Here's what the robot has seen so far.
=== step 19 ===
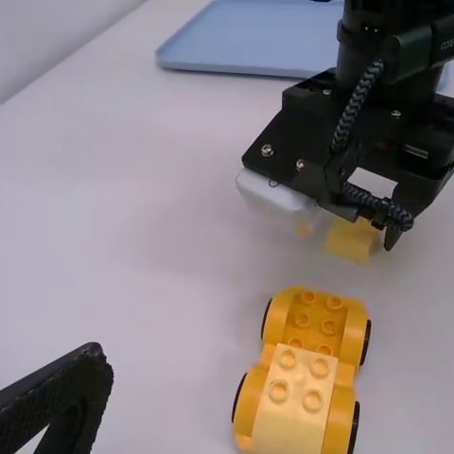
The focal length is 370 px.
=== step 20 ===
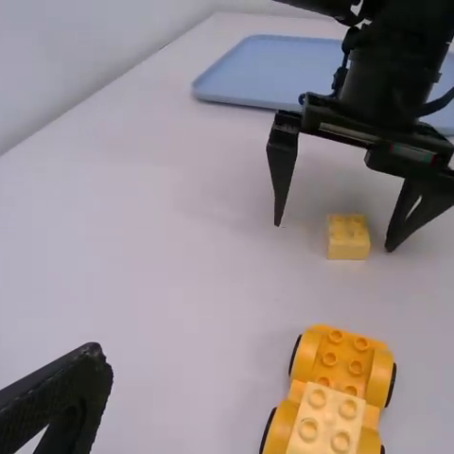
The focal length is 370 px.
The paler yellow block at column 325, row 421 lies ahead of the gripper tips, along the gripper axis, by 5.1 cm.
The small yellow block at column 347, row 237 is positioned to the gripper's right.
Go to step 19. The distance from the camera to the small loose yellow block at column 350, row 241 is 26.1 cm.
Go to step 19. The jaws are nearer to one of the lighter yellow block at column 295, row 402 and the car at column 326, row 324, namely the lighter yellow block.
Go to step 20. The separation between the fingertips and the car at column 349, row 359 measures 14.1 cm.
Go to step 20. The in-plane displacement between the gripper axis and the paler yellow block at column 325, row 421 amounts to 2.1 cm to the right and 9.1 cm down.
